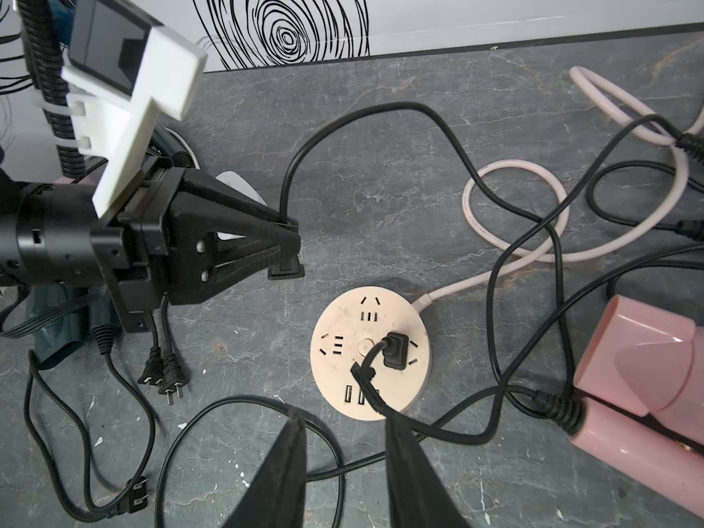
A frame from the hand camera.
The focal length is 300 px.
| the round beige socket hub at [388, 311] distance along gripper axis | 16.0 centimeters |
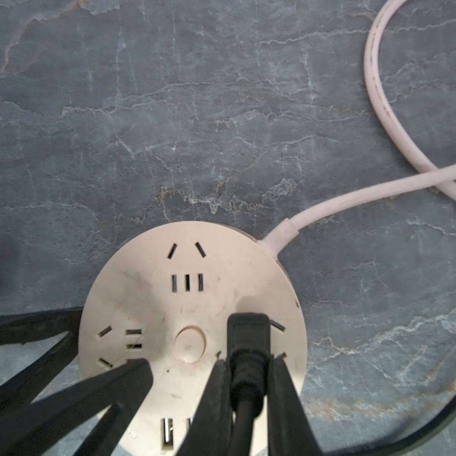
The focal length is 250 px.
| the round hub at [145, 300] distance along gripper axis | 3.0 centimeters |
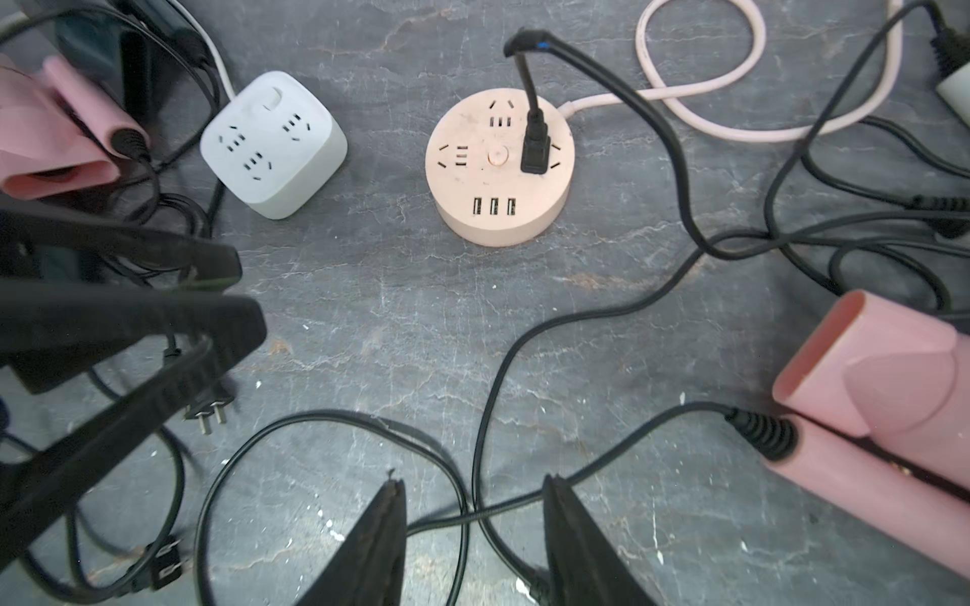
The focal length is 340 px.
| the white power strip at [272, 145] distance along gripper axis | 23.0 centimeters |
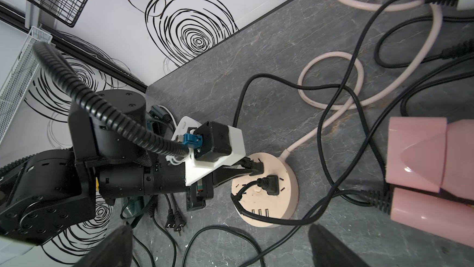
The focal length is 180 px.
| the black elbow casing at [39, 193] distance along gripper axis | 6.0 centimeters |
